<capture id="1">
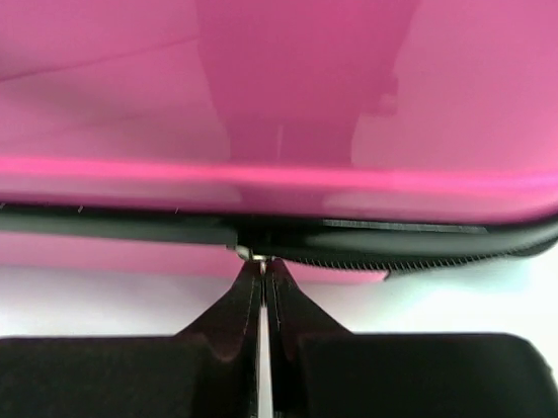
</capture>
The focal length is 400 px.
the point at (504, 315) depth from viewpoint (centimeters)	22
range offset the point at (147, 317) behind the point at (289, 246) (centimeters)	9
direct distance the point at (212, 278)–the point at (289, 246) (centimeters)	11
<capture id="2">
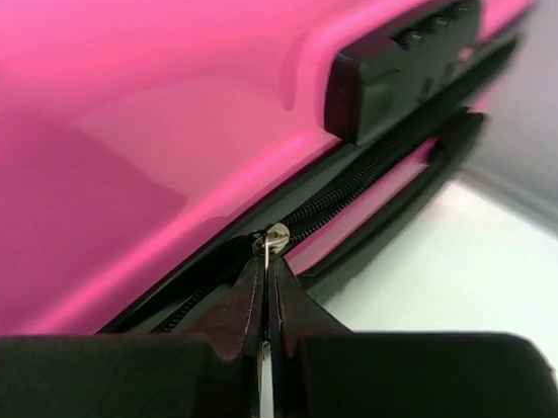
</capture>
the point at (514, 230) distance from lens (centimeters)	30
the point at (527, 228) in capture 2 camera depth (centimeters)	30
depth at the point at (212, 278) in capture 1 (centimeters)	23
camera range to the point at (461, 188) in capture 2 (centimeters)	33
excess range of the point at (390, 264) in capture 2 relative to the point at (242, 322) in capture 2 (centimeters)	19
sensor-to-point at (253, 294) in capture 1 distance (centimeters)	11
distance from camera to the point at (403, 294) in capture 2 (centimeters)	26
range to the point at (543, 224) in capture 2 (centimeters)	31
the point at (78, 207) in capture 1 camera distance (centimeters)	12
